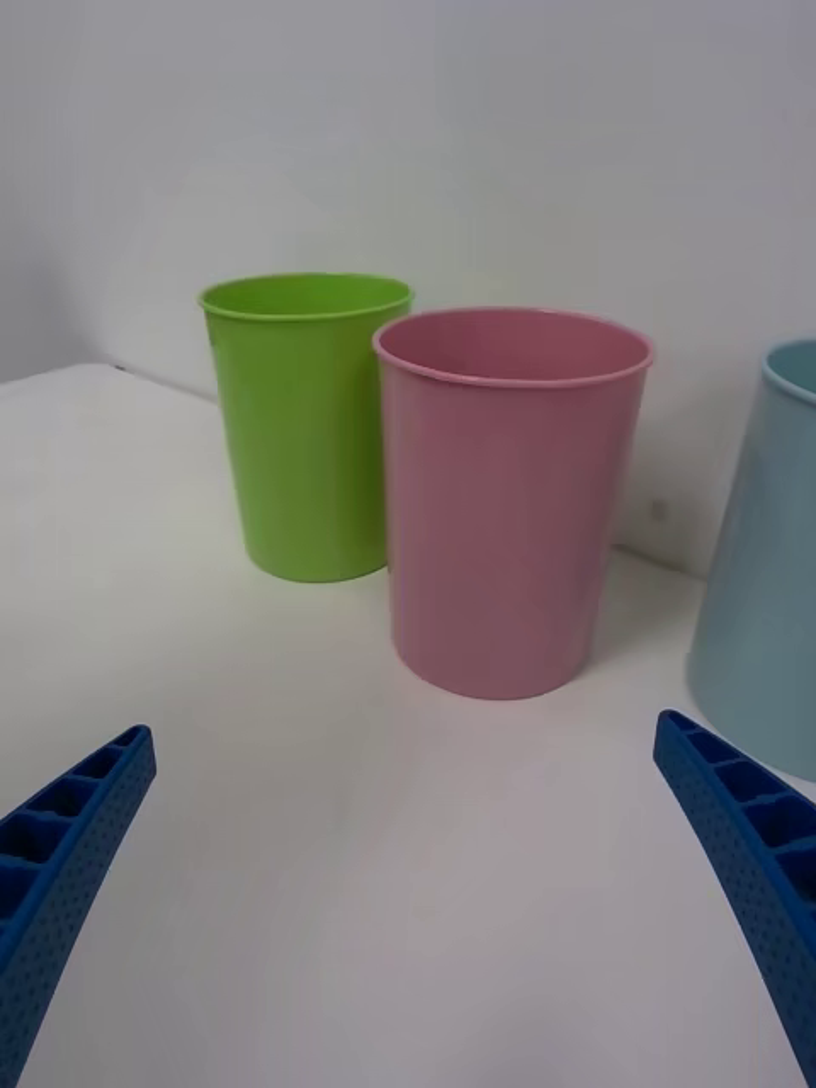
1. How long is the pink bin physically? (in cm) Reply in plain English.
Around 26.5 centimetres long.
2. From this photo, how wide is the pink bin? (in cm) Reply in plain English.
Probably around 13.6 centimetres.
